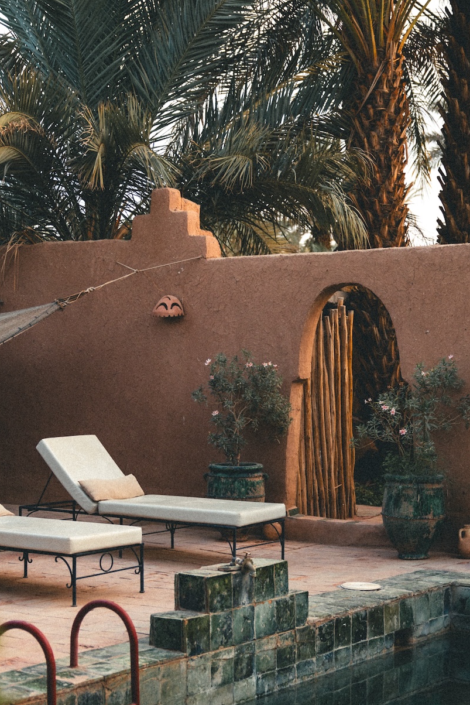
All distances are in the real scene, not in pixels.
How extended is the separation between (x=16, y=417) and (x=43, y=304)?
1.43m

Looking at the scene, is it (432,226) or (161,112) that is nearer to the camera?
(161,112)

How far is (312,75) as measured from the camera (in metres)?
12.7

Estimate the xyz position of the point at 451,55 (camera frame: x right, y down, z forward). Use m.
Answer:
(2.37, -3.24, 11.88)

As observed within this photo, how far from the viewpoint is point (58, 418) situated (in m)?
11.3

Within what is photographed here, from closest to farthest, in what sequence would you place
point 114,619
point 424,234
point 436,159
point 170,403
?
point 114,619
point 170,403
point 424,234
point 436,159

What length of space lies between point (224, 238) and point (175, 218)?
3.43 m

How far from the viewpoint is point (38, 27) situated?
498 inches

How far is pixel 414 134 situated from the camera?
627 inches

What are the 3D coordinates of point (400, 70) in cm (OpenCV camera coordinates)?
(176, -299, 1156)

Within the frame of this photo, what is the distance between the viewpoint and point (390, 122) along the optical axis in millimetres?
11504

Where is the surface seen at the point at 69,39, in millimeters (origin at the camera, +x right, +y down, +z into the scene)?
(-1887, -3580, 12670)

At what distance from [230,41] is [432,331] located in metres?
5.18

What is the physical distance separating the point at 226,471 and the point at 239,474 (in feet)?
0.40

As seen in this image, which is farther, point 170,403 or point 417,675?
point 170,403

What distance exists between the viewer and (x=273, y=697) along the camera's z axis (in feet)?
19.4

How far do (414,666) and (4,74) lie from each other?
8.82m

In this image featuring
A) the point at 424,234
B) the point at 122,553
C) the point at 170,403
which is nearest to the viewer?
the point at 122,553

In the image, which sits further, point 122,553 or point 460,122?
point 460,122

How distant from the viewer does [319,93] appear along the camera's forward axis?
12321 millimetres

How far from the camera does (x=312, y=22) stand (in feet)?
42.6

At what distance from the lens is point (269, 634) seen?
19.3 ft

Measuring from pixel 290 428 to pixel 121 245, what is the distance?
2684 millimetres
